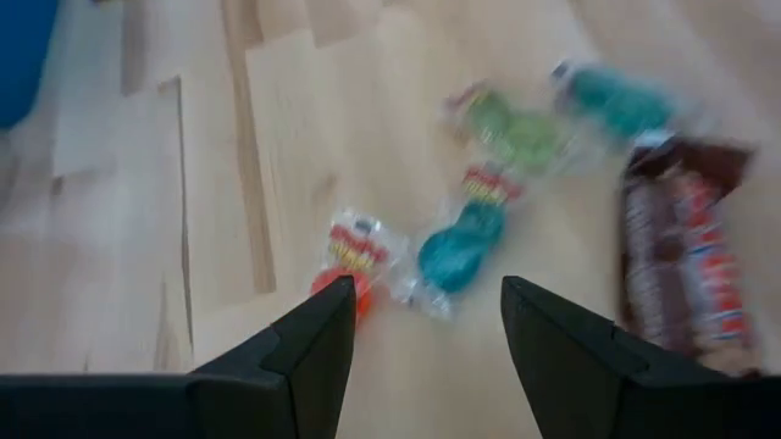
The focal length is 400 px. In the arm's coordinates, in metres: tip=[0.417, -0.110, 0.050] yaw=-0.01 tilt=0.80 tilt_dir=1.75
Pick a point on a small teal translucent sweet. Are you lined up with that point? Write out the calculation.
Small teal translucent sweet: pixel (452, 255)
Spot straight below the gripper: (447, 327)
Offset right in the picture ≈ 0.005 m
Offset up in the picture ≈ 0.027 m
Picture right, in the arm's axes = (cos(yaw), sin(yaw)) = (cos(-0.01), sin(-0.01)) = (1.000, -0.010)
Picture up, in the arm's axes = (-sin(yaw), cos(yaw)) = (0.010, 1.000)
Move = offset right * picture right + offset up * picture up = 0.005 * (1.000, -0.010) + 0.027 * (0.010, 1.000) = (0.005, 0.027) m
Target = tip + move = (0.417, -0.110) + (0.005, 0.027) = (0.422, -0.083) m
Length of the move = sqrt(0.005^2 + 0.027^2) = 0.027 m
Lined up (within 0.02 m)? 0.027 >= 0.02, so no
